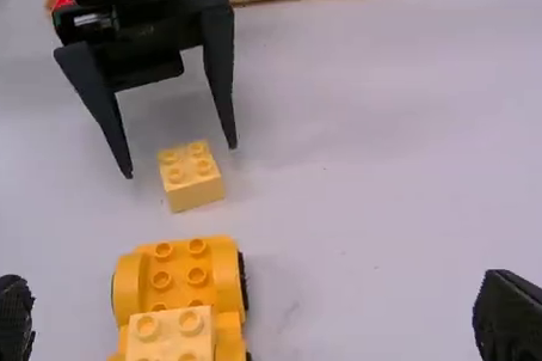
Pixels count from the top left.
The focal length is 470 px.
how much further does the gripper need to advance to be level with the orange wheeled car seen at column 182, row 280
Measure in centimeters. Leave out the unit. 8.9
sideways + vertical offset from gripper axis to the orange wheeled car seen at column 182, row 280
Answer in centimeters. left: 3.3; down: 8.1
